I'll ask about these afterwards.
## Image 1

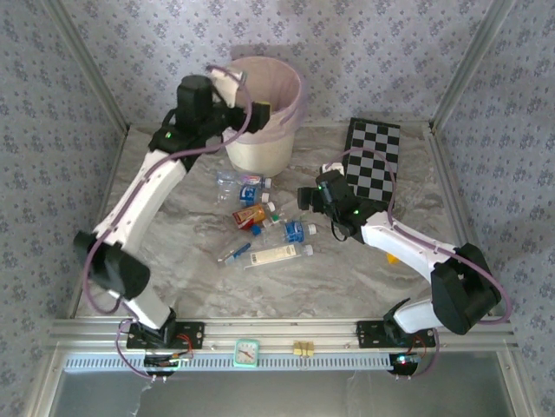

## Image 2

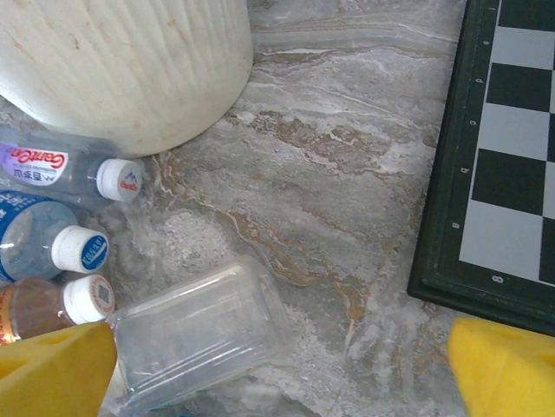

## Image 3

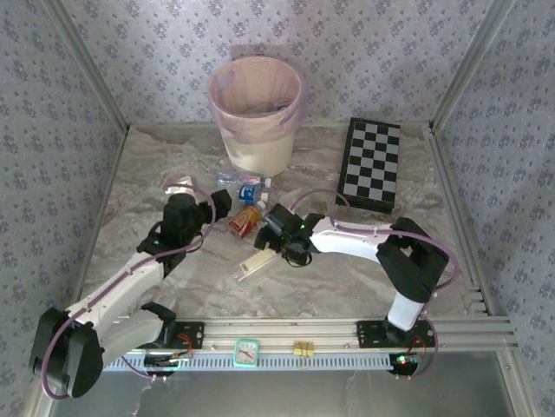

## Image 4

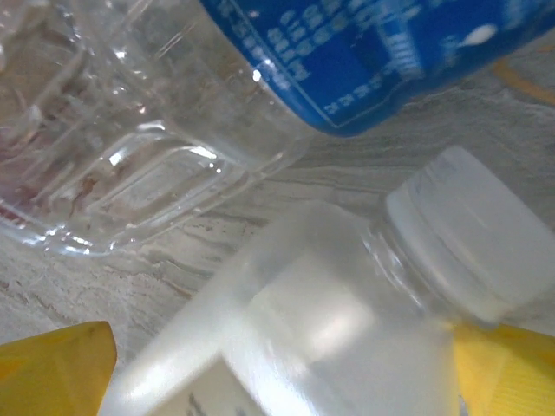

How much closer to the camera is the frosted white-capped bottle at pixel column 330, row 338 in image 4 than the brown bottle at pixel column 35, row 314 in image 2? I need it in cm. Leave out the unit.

9.0

